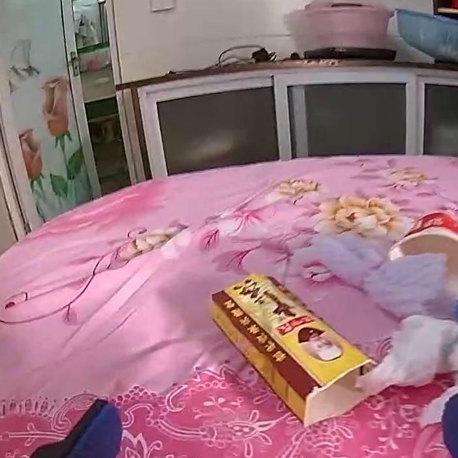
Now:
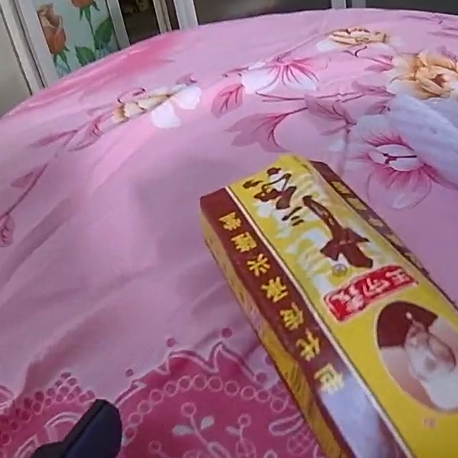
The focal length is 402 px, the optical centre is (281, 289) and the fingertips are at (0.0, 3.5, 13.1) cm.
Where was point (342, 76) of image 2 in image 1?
[284, 222]
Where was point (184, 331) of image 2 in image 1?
[206, 362]
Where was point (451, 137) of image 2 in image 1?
[345, 257]
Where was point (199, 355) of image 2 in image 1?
[214, 372]
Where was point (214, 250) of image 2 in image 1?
[219, 321]
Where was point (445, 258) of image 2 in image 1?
[342, 320]
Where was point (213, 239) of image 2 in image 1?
[219, 315]
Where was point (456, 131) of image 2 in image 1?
[348, 253]
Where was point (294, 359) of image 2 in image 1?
[264, 354]
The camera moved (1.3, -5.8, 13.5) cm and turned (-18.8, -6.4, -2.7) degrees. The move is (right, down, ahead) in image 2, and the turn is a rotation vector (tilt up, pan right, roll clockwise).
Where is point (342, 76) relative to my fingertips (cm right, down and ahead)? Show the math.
Same point in image 1: (284, 222)
Lens distortion: too large to triangulate
Depth ≈ 29.4 cm
Right of the camera ≈ 5.0 cm
Down from the camera ≈ -17.4 cm
From the fingertips = (right, down, depth) - fingertips = (5.0, -17.4, 29.4) - (0.0, 3.5, 13.1) = (5.0, -20.9, 16.3) cm
Would the fingertips close on that exact spot? no
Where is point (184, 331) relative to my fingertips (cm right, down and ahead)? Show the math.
Same point in image 1: (206, 362)
Lens distortion: small
With the camera's turn undone = (206, 362) rotated by (18.8, 6.4, 2.7) degrees = (252, 226)
Parallax in y = 226 - 331 = -105 px
Pixels from centre = 226 - 289 = -63 px
Depth = (focal length * move down - pixels from centre * move ahead) / parallax = (402 * (-5.8) - (-63) * 13.5) / (-105) = (-2331.6 - (-850.5)) / (-105) = -1481.1 / (-105) = 14.1 cm
Right of the camera = (x - centre x) * depth / focal length = (184 - 281) * 14.1 / 402 = -3.4 cm
Down from the camera = (y - centre y) * depth / focal length = (331 - 289) * 14.1 / 402 = 1.5 cm
From the fingertips = (right, down, depth) - fingertips = (-3.4, 1.5, 14.1) - (0.0, 3.5, 13.1) = (-3.4, -2.0, 1.0) cm
Would the fingertips close on that exact spot? no
